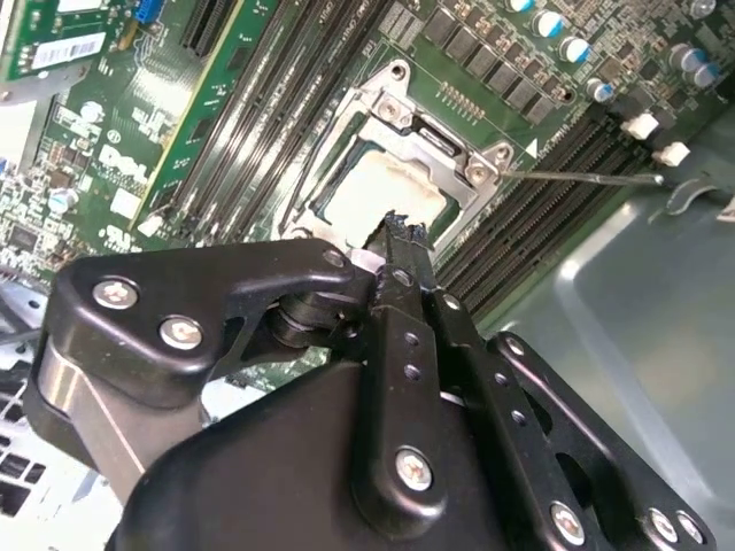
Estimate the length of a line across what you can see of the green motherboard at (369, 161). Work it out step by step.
Actual size ~ 26.4 cm
Opposite edges: (35, 161), (670, 161)
Size in the image = 670 - 35 = 635 px
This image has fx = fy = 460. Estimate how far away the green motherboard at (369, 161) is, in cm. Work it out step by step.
Distance = focal length * actual size / size in the image = 460 * 26.4 / 635 = 19.1 cm
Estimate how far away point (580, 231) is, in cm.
21.5
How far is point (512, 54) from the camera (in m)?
0.172
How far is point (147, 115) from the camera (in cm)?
18.4
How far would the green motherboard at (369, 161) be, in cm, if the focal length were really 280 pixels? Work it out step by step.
Distance = focal length * actual size / size in the image = 280 * 26.4 / 635 = 11.6 cm
